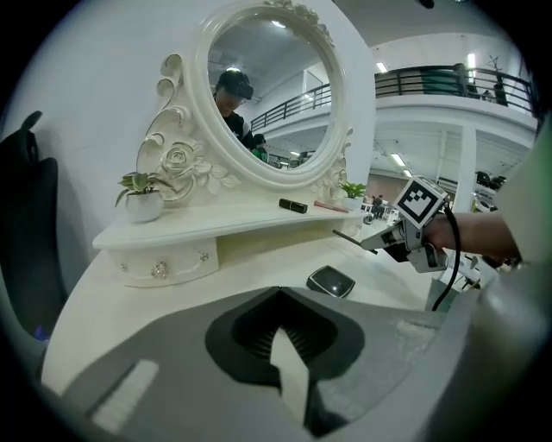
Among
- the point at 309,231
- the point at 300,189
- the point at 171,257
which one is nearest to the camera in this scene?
the point at 171,257

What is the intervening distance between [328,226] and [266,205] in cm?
24.8

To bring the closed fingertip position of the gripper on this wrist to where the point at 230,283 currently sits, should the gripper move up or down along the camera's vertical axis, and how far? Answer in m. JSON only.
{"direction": "down", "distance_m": 0.046}

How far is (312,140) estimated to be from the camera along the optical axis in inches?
139.12

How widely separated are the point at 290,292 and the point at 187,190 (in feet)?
0.859

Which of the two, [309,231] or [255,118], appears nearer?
[309,231]

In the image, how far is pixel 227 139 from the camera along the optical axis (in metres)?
0.227

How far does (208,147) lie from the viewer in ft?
0.734

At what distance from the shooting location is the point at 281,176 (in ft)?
1.071

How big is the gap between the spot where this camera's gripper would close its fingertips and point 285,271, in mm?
136

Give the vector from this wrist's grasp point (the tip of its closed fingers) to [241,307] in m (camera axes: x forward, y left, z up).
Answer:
(-0.039, 0.030, 0.000)

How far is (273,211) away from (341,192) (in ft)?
1.078

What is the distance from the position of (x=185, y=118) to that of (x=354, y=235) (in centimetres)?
60.4

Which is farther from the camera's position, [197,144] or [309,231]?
[309,231]

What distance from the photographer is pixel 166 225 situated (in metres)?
0.155

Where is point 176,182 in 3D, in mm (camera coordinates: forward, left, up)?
(207, 192, 76)

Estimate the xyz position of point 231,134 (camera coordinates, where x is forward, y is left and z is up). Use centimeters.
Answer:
(22.8, 9.3, 18.0)

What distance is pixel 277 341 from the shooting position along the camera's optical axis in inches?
4.66

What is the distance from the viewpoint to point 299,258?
0.939 feet

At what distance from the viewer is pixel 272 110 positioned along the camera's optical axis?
4.139 m

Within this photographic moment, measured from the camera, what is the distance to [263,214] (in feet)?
0.847

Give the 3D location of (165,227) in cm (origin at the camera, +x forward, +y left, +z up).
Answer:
(15.0, 15.7, -0.7)

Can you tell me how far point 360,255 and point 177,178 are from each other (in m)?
0.474

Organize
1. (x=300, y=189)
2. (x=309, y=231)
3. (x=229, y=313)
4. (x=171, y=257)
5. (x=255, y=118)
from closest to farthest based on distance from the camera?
(x=229, y=313) → (x=171, y=257) → (x=300, y=189) → (x=309, y=231) → (x=255, y=118)

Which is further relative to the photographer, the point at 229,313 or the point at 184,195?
the point at 184,195

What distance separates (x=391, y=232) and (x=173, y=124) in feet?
1.502

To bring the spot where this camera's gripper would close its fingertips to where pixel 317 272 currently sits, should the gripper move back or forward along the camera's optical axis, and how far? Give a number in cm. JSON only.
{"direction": "forward", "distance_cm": 10.6}
